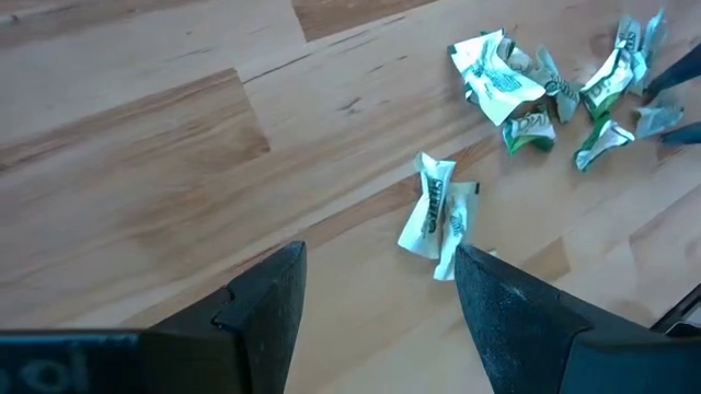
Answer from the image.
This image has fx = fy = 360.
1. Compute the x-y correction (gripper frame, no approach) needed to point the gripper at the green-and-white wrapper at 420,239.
2.9 centimetres to the right and 3.7 centimetres down
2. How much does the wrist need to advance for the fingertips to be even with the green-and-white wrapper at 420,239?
~9.2 centimetres
